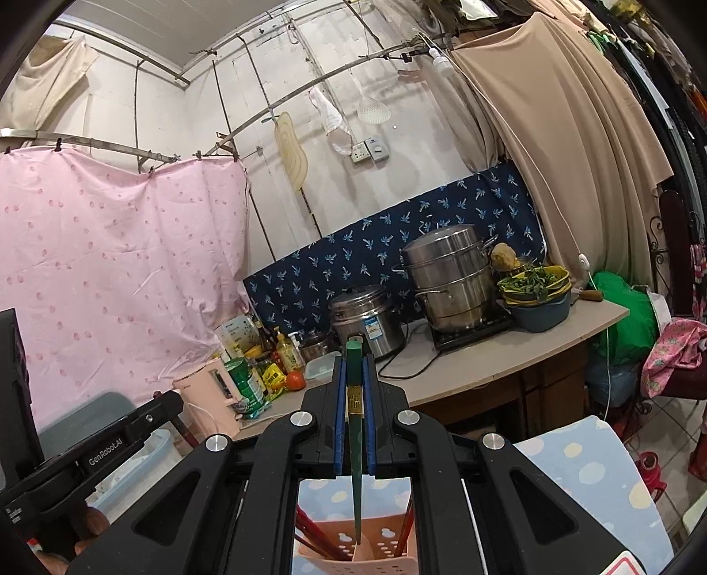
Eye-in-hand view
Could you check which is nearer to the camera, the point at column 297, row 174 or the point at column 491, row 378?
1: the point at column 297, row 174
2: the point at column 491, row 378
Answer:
2
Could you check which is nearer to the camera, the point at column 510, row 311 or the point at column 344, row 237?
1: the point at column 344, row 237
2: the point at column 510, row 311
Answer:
2
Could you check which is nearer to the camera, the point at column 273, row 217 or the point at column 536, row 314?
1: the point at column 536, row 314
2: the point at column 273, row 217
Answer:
1
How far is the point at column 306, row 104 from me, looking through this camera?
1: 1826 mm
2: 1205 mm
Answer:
2
